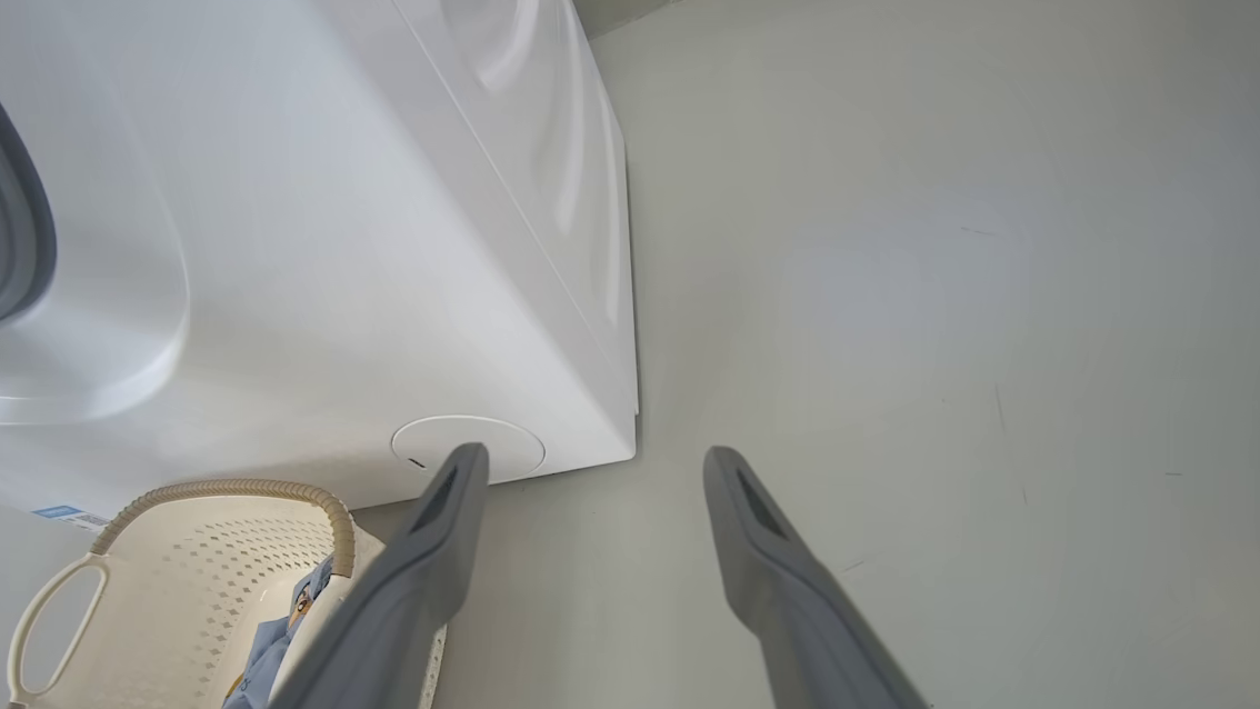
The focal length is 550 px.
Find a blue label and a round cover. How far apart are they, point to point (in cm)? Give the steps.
Blue label: pixel (68, 516), depth ≈ 49.3 cm
Round cover: pixel (512, 446), depth ≈ 38.3 cm
Difference in the image plane ≈ 44.4 cm
Depth difference = 49.3 - 38.3 = 11.0 cm
Straight-line distance = √(difference in the image plane² + depth difference²) = √(44.4² + 11.0²) = 45.7 cm
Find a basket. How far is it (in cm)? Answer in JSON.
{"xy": [168, 551], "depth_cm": 44.7}
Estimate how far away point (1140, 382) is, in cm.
31.2
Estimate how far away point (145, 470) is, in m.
0.41
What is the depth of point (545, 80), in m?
0.36
